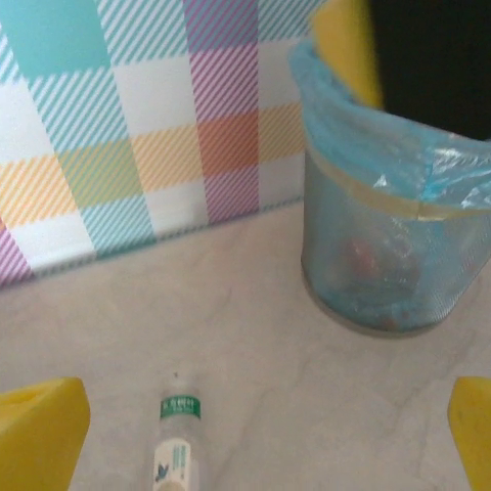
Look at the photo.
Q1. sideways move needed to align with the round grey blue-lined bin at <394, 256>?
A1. right 12.4 cm

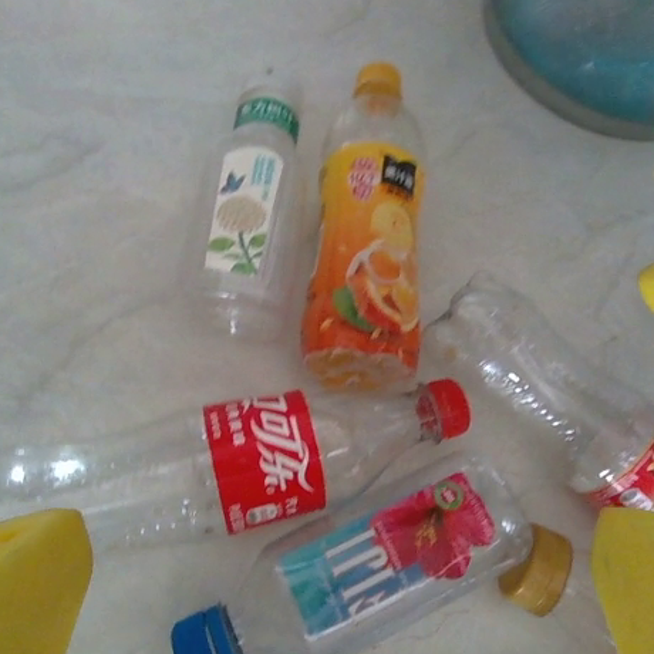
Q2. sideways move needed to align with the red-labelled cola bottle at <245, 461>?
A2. left 3.9 cm

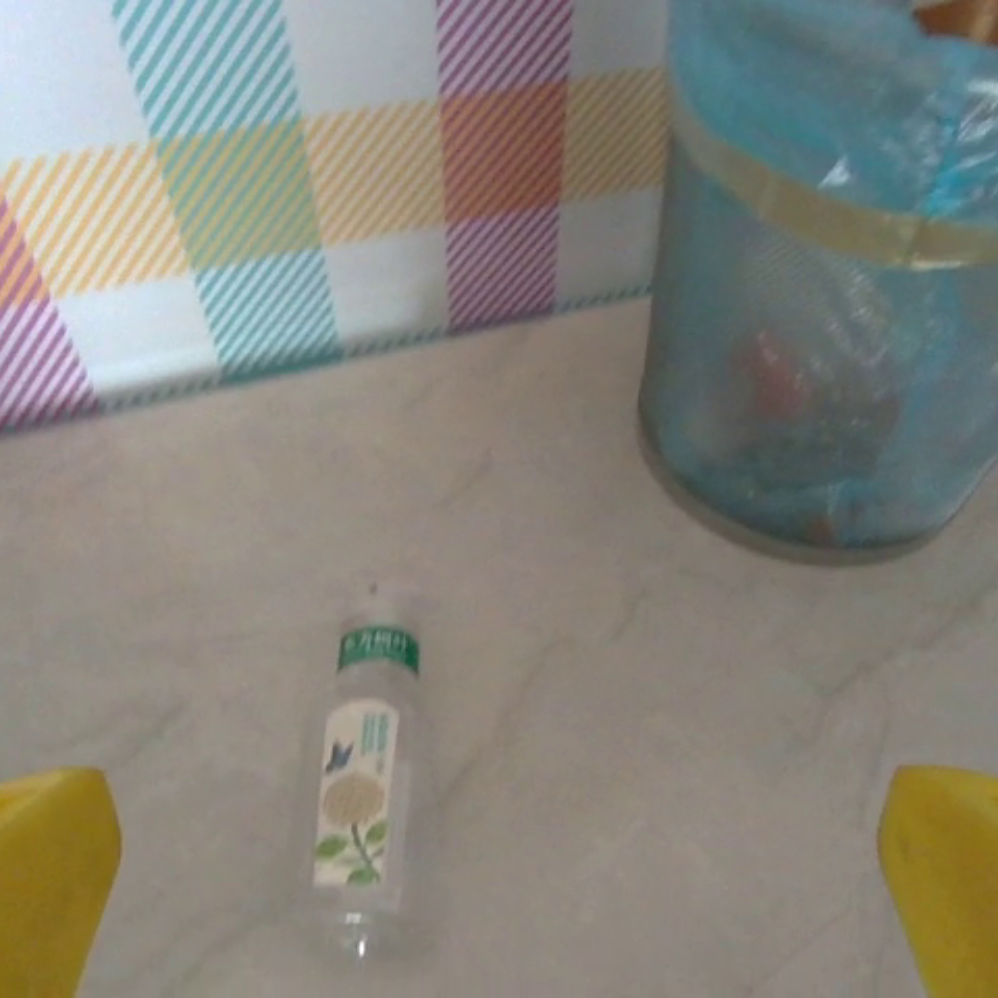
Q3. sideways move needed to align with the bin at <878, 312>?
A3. right 16.3 cm

